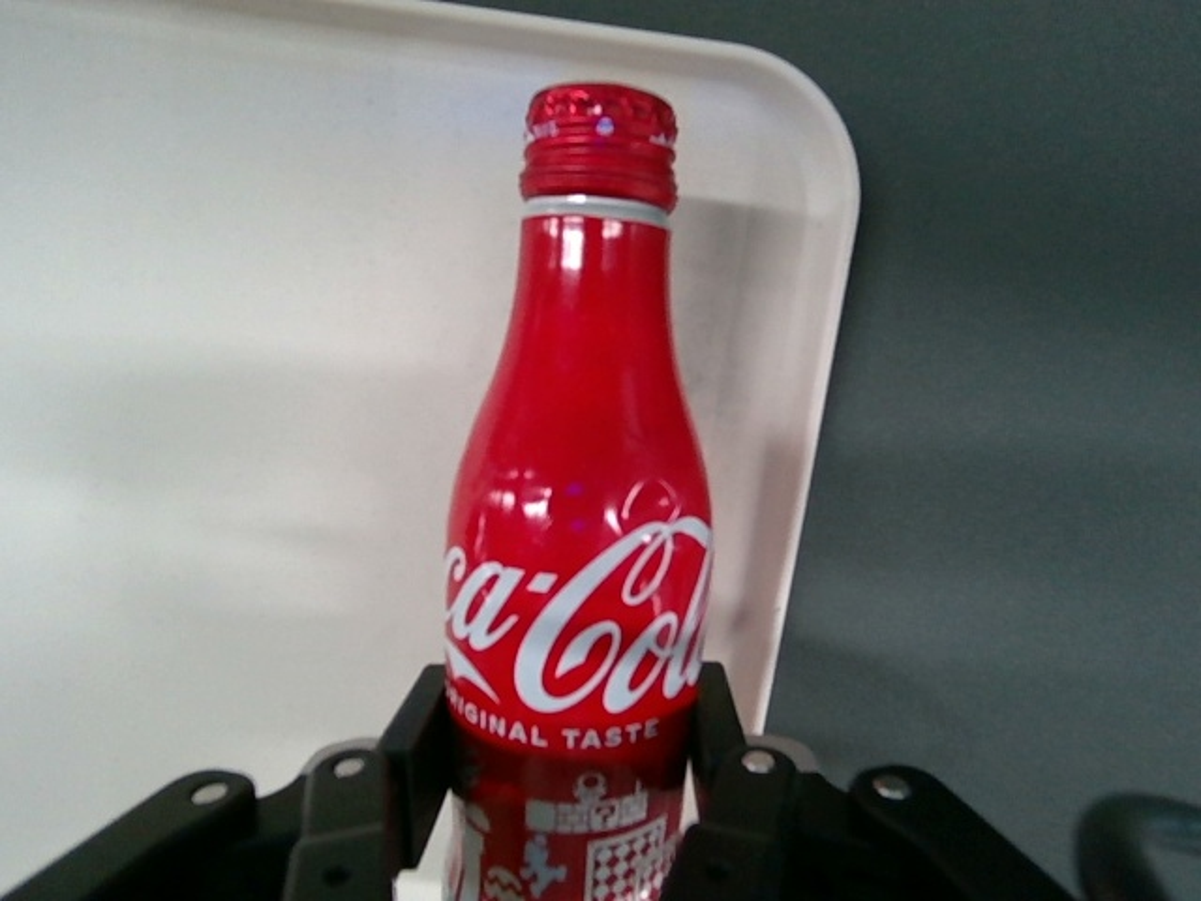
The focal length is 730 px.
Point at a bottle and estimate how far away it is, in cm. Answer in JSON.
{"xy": [577, 530], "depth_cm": 11.7}
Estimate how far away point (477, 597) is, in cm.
12.4
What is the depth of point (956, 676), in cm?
20.2
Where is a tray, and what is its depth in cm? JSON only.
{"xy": [259, 207], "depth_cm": 18.9}
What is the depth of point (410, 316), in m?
0.192
